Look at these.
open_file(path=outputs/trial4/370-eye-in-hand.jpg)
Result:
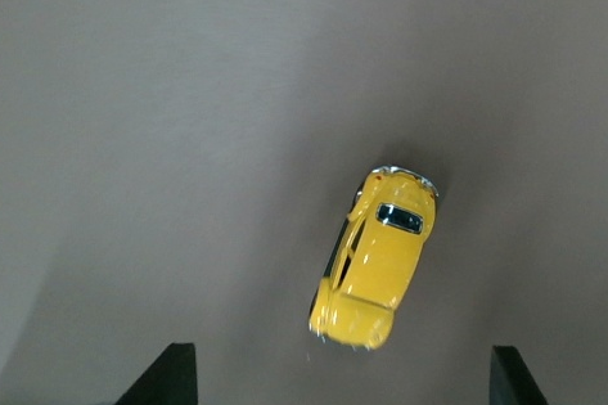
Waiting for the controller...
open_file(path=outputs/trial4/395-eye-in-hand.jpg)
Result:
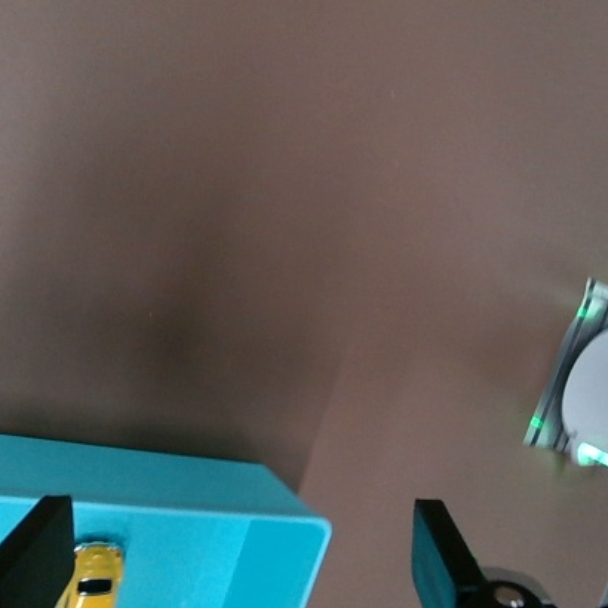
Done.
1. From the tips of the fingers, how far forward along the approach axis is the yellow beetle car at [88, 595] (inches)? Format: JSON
{"result_in": 10.0}
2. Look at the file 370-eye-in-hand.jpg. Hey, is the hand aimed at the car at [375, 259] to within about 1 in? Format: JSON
{"result": true}
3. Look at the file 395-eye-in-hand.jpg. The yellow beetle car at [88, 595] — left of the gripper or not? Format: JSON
{"result": true}
